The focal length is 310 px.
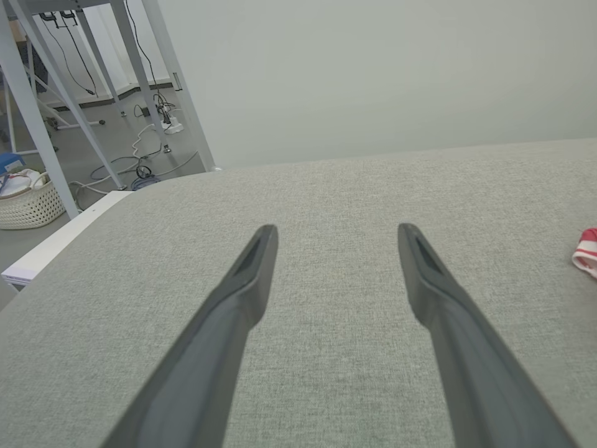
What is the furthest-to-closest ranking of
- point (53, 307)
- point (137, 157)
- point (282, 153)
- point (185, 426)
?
point (137, 157)
point (282, 153)
point (53, 307)
point (185, 426)

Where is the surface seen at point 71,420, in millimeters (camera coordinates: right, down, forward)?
(-141, 122, 195)

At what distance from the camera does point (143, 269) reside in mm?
295

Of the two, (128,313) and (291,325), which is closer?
(291,325)

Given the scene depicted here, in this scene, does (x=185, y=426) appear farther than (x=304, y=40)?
No

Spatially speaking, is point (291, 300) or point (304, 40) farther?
point (304, 40)

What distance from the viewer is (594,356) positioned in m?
0.155

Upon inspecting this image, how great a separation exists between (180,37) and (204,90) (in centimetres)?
10.0

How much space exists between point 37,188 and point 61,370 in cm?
122.5

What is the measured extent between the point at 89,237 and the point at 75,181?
1.358 m

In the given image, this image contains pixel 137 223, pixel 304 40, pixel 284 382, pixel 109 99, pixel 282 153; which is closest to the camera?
pixel 284 382

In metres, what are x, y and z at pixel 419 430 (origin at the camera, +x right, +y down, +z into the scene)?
(0.062, 0.106, 0.152)

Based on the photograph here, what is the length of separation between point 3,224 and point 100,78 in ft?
5.176

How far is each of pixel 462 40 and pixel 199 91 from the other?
51.2 centimetres

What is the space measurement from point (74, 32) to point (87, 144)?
84.5cm

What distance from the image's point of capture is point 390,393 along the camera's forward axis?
16.7 centimetres

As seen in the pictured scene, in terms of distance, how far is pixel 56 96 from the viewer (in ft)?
7.482

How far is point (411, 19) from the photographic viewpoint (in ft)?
1.584

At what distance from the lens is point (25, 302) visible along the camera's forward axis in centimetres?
30.7

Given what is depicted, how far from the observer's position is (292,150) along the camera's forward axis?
26.73 inches

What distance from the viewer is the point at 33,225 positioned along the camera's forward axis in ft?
3.930

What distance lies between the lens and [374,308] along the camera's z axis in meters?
0.208

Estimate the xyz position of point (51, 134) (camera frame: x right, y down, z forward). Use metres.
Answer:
(-1.871, -0.683, 2.366)
